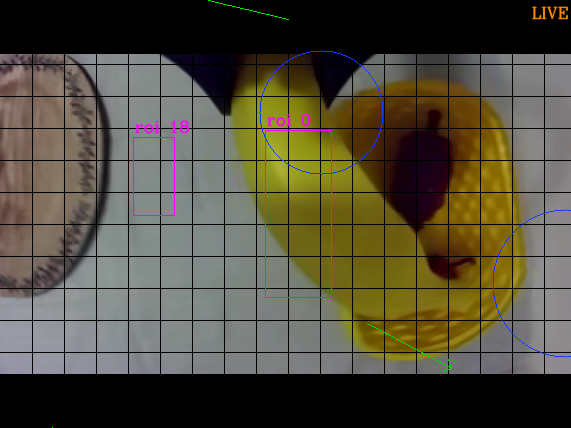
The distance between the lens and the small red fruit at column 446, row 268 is 317 millimetres.
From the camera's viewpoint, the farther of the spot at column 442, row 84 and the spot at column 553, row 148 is the spot at column 553, row 148.
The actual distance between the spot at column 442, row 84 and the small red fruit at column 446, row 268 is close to 180 millimetres.
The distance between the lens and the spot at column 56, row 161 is 326 millimetres.
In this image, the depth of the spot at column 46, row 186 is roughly 325 millimetres.
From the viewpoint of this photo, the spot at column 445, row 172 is 311 millimetres away.
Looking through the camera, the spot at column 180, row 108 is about 349 millimetres away.
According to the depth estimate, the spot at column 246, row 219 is 355 millimetres from the camera.
